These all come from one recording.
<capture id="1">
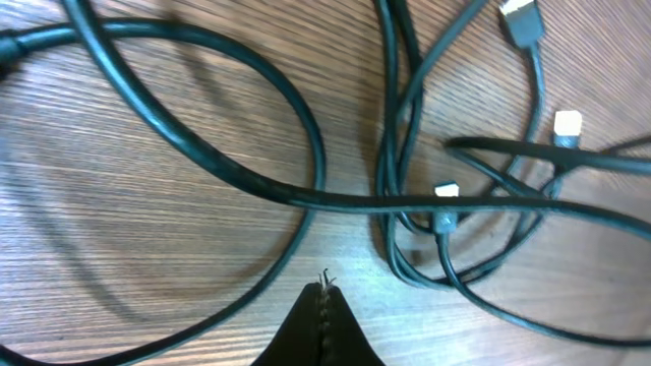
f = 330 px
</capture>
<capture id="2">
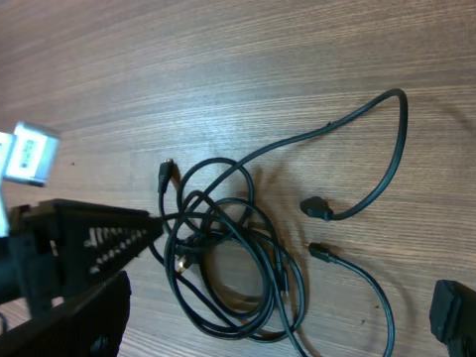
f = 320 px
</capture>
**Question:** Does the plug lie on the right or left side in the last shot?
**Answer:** right

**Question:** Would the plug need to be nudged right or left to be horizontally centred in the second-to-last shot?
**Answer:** left

